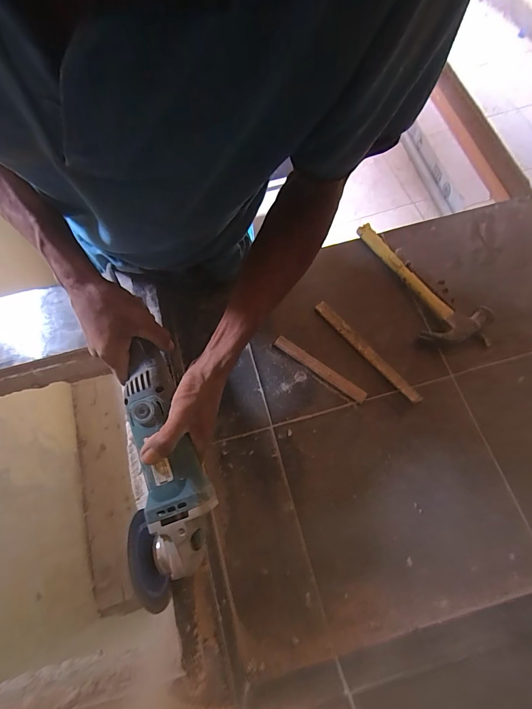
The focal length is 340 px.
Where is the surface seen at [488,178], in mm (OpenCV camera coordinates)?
(1126, -886, 1745)

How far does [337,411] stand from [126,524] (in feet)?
3.64

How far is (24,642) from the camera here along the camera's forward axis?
82.8 cm

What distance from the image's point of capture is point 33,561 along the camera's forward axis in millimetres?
940

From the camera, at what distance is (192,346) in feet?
1.90

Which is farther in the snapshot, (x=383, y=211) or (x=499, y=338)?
(x=383, y=211)

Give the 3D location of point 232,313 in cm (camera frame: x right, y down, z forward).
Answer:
(-3.9, -4.8, 40.3)

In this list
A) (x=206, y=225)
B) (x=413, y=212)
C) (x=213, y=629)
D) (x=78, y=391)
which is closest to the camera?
(x=206, y=225)

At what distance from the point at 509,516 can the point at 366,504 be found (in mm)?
192

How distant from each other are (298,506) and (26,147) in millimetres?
479

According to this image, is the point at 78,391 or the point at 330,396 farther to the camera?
the point at 78,391

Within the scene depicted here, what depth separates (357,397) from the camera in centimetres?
53.0

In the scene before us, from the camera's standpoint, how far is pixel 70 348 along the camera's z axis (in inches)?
19.67

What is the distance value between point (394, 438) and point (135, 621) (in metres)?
1.08

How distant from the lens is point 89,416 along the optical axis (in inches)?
53.50

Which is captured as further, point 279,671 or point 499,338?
point 499,338

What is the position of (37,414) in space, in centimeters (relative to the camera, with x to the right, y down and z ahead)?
(-77.3, 20.4, 113.7)

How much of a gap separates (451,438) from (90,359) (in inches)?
21.88

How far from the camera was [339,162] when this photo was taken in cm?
28.0

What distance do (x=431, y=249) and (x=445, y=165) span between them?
150.0cm

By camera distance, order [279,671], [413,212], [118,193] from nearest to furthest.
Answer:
[118,193], [279,671], [413,212]

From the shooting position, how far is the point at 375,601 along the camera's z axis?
42.4 cm

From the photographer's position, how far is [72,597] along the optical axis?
40.34 inches
